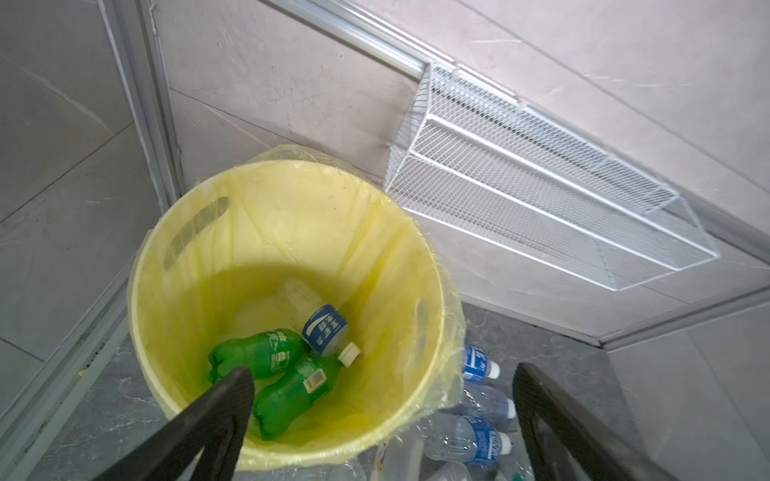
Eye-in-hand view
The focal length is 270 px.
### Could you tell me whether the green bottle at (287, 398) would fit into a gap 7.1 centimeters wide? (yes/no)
Yes.

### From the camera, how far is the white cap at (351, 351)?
38 centimeters.

